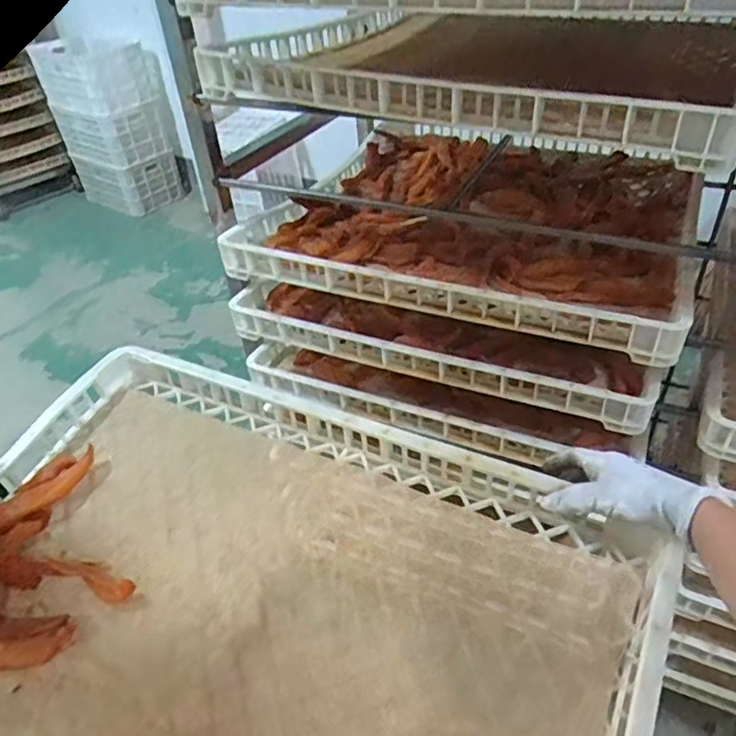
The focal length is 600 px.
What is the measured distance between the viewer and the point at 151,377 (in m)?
0.78

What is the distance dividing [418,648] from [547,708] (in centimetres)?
11.1

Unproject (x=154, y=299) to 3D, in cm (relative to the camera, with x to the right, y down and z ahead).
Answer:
(-87.7, -28.4, 250.9)

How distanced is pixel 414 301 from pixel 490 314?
11.0 centimetres

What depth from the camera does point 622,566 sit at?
0.53 meters

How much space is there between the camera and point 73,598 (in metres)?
0.58

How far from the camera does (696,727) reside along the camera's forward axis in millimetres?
1177

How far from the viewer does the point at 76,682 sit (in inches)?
20.44

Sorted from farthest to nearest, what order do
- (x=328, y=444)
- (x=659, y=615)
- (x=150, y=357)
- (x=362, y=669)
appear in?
1. (x=150, y=357)
2. (x=328, y=444)
3. (x=362, y=669)
4. (x=659, y=615)

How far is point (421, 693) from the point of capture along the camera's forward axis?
49.0cm

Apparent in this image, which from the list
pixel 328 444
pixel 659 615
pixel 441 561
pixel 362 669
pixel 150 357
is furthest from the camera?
pixel 150 357

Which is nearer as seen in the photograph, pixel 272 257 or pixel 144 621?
pixel 144 621

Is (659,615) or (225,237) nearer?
(659,615)

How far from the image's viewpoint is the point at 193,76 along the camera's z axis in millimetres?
846

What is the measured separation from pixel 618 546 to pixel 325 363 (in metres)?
0.65

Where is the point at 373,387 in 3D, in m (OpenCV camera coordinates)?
(0.011, 0.034, 1.069)

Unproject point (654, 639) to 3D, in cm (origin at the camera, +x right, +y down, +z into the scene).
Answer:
(21.8, 20.7, 45.0)

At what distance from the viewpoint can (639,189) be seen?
1115mm

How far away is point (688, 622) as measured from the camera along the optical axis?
99.2 centimetres

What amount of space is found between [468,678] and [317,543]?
0.574ft

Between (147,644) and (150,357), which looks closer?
(147,644)

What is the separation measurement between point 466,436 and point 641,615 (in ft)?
1.53

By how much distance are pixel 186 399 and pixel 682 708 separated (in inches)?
46.16
